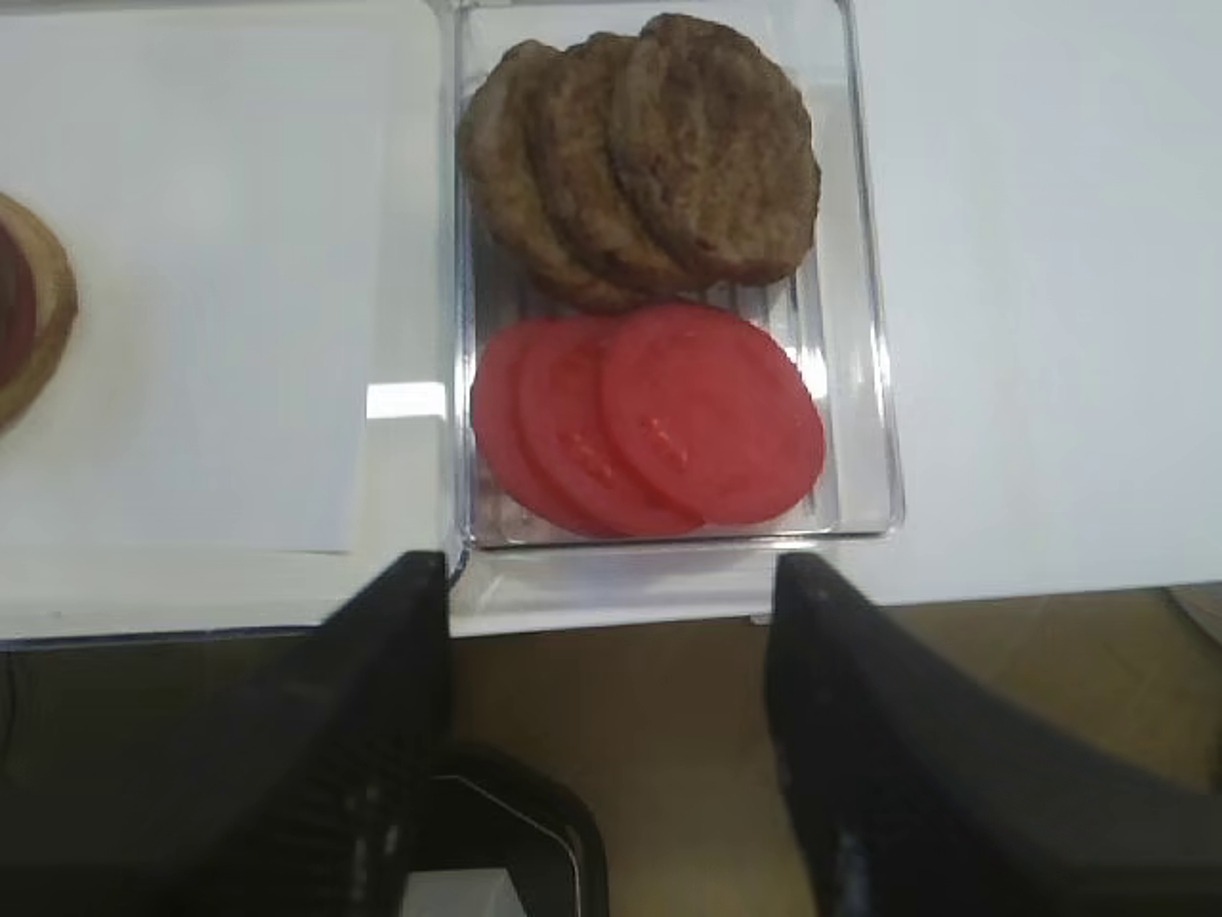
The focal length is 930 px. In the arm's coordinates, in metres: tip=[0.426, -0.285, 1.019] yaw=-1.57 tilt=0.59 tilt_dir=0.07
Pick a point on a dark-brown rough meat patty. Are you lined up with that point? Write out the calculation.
Dark-brown rough meat patty: at (711, 125)
Spot straight below the gripper: (633, 625)
Gap right in the image ~ 0.026 m
Gap up in the image ~ 0.162 m
Image right, in the arm's axes = (cos(yaw), sin(yaw)) = (cos(-1.57), sin(-1.57)) = (0.001, -1.000)
Image up, in the arm's axes = (-sin(yaw), cos(yaw)) = (1.000, 0.001)
Move = gap right * image right + gap up * image up = 0.026 * (0.001, -1.000) + 0.162 * (1.000, 0.001) = (0.162, -0.026) m
Target = tip + move = (0.426, -0.285) + (0.162, -0.026) = (0.588, -0.311) m
Length of the move = sqrt(0.162**2 + (-0.026)**2) = 0.164 m
Lined up (within 0.02 m)? 0.164 >= 0.02, so no
